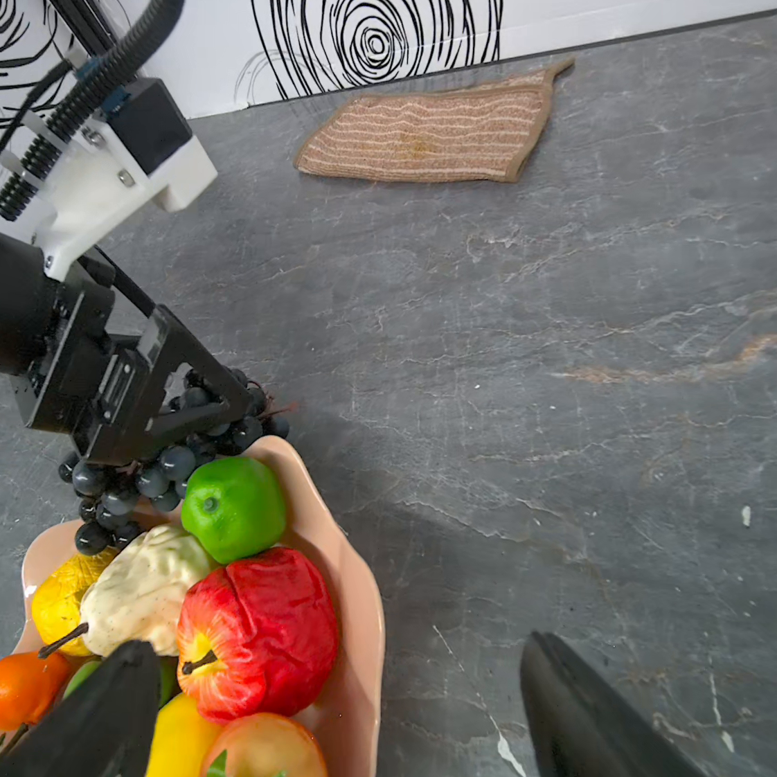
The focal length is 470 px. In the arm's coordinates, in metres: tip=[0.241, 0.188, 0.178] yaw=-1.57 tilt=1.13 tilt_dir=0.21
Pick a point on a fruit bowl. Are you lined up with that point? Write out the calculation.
Fruit bowl: at (341, 717)
Spot straight below the gripper: (473, 706)
Offset right in the image ≈ -0.050 m
Offset up in the image ≈ -0.004 m
Image right, in the arm's axes = (cos(yaw), sin(yaw)) = (cos(-1.57), sin(-1.57)) = (0.001, -1.000)
Image up, in the arm's axes = (-sin(yaw), cos(yaw)) = (1.000, 0.001)
Move = offset right × image right + offset up × image up = -0.050 × (0.001, -1.000) + (-0.004) × (1.000, 0.001) = (-0.004, 0.050) m
Goal = tip + move = (0.241, 0.188) + (-0.004, 0.050) = (0.237, 0.238) m
Length of the move = √((-0.004)² + 0.050²) = 0.050 m
Lined up (within 0.02 m)? 0.050 ≥ 0.02, so no
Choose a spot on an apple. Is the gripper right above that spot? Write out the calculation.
Apple: at (257, 625)
Spot straight below the gripper: (473, 706)
Offset right in the image ≈ -0.071 m
Offset up in the image ≈ 0.025 m
Image right, in the arm's axes = (cos(yaw), sin(yaw)) = (cos(-1.57), sin(-1.57)) = (0.001, -1.000)
Image up, in the arm's axes = (-sin(yaw), cos(yaw)) = (1.000, 0.001)
Move = offset right × image right + offset up × image up = -0.071 × (0.001, -1.000) + 0.025 × (1.000, 0.001) = (0.025, 0.071) m
Goal = tip + move = (0.241, 0.188) + (0.025, 0.071) = (0.266, 0.259) m
Length of the move = √(0.025² + 0.071²) = 0.075 m
Lined up (within 0.02 m)? 0.075 ≥ 0.02, so no
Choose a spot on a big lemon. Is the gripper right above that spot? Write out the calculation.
Big lemon: at (183, 732)
Spot straight below the gripper: (473, 706)
Offset right in the image ≈ -0.117 m
Offset up in the image ≈ -0.009 m
Image right, in the arm's axes = (cos(yaw), sin(yaw)) = (cos(-1.57), sin(-1.57)) = (0.001, -1.000)
Image up, in the arm's axes = (-sin(yaw), cos(yaw)) = (1.000, 0.001)
Move = offset right × image right + offset up × image up = -0.117 × (0.001, -1.000) + (-0.009) × (1.000, 0.001) = (-0.009, 0.117) m
Goal = tip + move = (0.241, 0.188) + (-0.009, 0.117) = (0.232, 0.305) m
Length of the move = √((-0.009)² + 0.117²) = 0.117 m
Lined up (within 0.02 m)? 0.117 ≥ 0.02, so no
